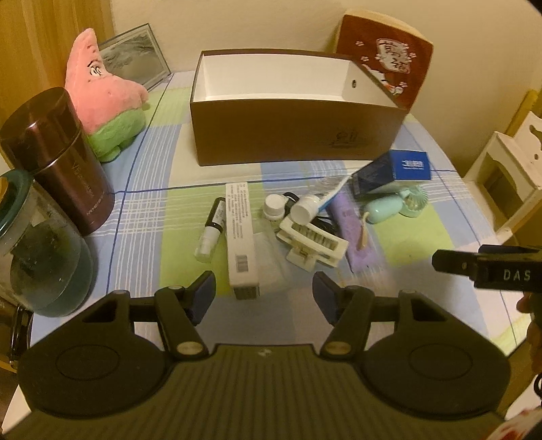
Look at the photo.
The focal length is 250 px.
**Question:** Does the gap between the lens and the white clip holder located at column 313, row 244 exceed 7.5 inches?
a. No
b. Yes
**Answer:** b.

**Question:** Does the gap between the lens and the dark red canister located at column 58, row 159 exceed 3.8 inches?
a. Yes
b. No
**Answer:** a.

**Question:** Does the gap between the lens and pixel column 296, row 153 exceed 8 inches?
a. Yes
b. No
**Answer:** a.

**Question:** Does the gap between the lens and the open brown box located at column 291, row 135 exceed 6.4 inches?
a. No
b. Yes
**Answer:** b.

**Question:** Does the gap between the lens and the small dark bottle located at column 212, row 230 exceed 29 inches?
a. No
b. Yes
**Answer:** a.

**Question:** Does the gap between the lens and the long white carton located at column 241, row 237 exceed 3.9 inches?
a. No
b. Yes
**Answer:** b.

